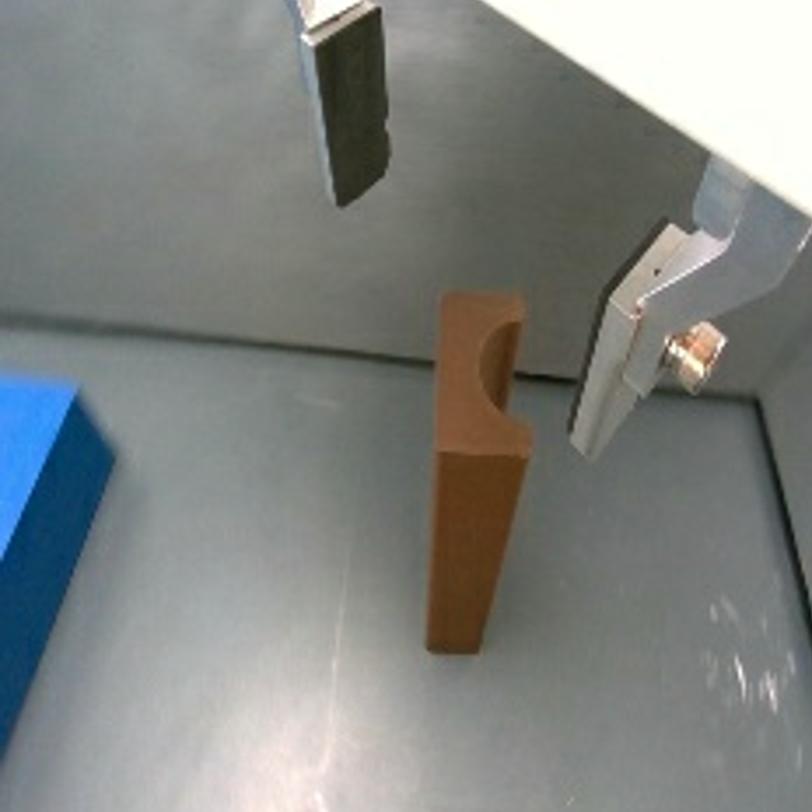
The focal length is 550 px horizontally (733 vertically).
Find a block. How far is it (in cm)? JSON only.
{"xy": [484, 456], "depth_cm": 15.9}
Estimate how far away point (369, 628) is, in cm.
28.4
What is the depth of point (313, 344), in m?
0.354
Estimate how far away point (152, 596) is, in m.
0.286
